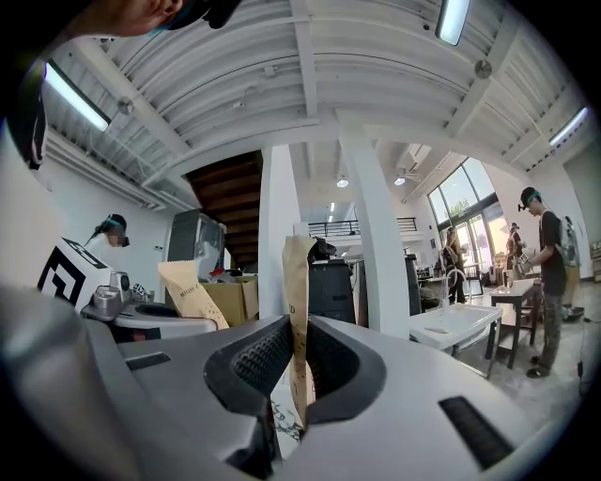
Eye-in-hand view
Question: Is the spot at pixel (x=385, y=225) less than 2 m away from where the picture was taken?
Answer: Yes.

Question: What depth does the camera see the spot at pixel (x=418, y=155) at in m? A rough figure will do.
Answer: Depth: 4.1 m.

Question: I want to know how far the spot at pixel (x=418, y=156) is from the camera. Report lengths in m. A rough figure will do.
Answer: I'd estimate 4.2 m.

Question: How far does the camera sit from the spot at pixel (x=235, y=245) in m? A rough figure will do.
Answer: About 2.8 m from the camera.

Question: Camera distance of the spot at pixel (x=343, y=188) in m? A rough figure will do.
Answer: Somewhere near 6.3 m.

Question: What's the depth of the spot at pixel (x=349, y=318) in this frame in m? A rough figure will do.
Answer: 1.1 m or so.

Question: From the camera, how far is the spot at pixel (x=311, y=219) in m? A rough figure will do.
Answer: Depth: 7.1 m.

